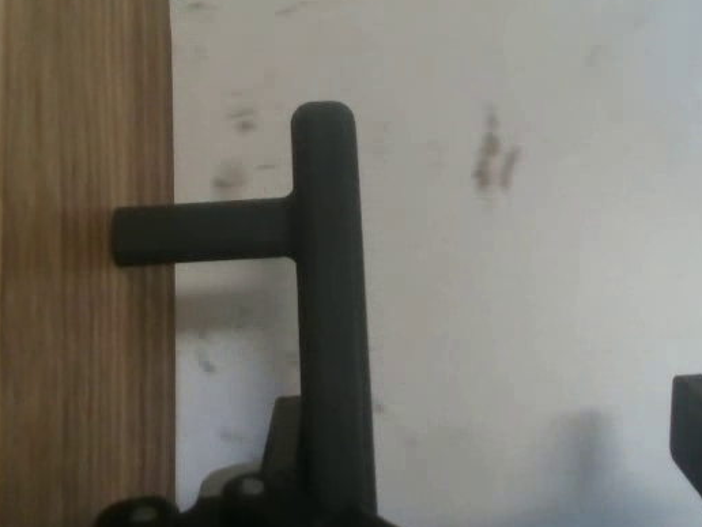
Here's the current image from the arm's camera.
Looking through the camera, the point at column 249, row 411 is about 241 mm away.
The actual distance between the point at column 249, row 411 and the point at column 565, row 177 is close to 117 mm.
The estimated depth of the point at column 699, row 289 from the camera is 240 mm.
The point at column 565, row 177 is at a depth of 250 mm.
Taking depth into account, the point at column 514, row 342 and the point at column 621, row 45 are 98 mm apart.
